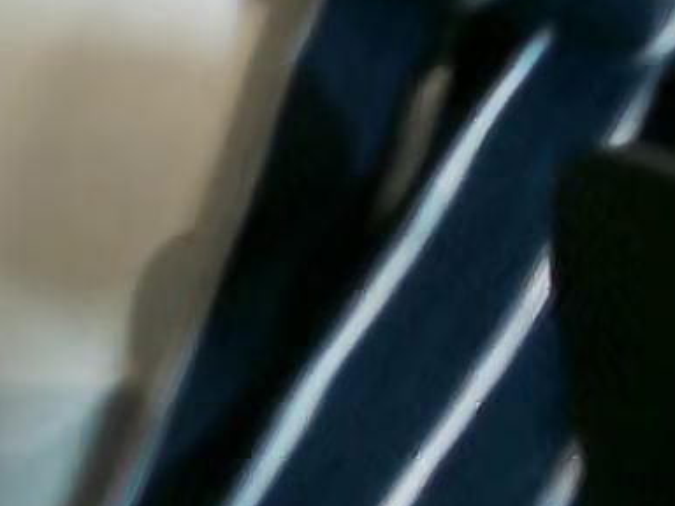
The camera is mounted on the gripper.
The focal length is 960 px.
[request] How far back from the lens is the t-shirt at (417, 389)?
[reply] about 11.8 centimetres
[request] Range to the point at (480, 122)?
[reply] about 11.8 centimetres
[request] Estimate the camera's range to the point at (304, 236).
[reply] about 12.8 centimetres
